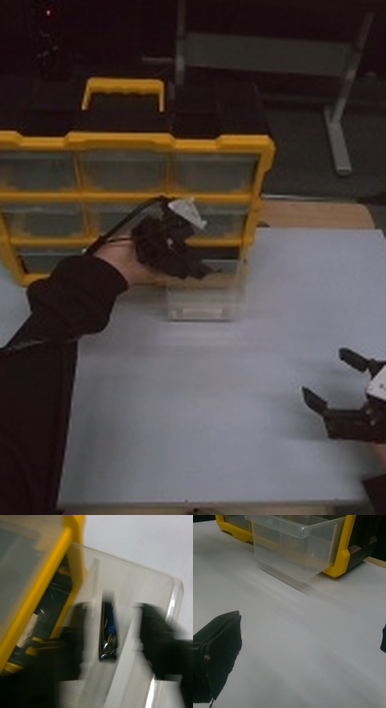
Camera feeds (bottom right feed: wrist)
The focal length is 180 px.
Seen from the camera, of the drawer at (293, 551) and the point at (210, 554) the further one is the point at (210, 554).
Taking depth into account, the drawer at (293, 551) and the point at (338, 647) are 5.6in apart.
distance from the point at (333, 541) to the point at (219, 592) is roughly 7.4in
The camera is separated from the point at (307, 594) by 10.9in.
The camera sees the point at (338, 647) at a depth of 7.8in.
The actual distance between the point at (307, 594) and the point at (194, 628) is close to 6.4in.
